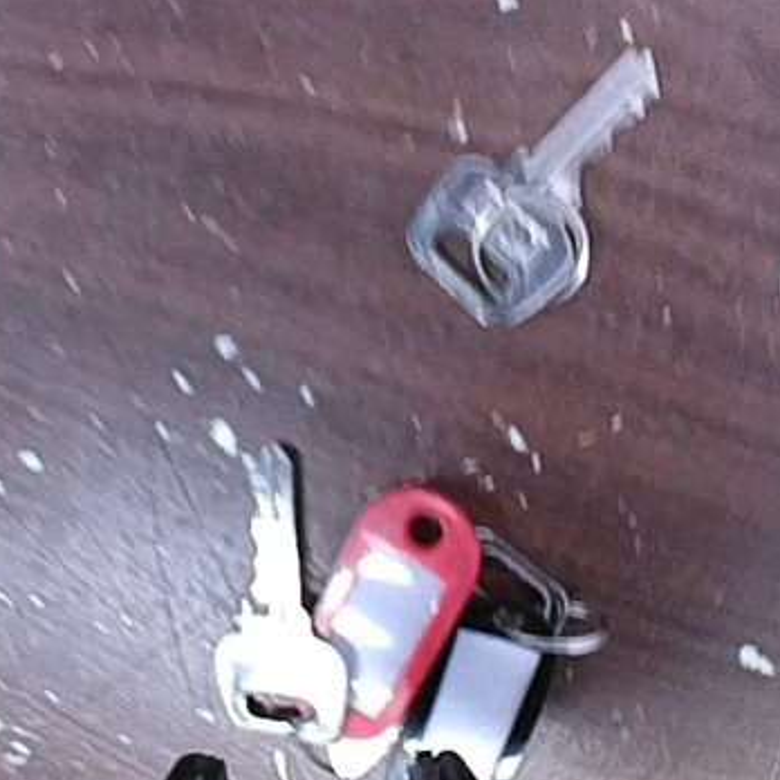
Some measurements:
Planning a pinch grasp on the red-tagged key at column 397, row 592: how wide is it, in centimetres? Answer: 2.2 centimetres, roughly.
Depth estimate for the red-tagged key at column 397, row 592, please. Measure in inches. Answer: Estimated at 4.8 inches.
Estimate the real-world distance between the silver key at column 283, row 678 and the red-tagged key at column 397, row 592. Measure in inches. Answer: I'd say 1.1 inches.
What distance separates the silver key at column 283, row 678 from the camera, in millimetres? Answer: Looks like 128 millimetres.
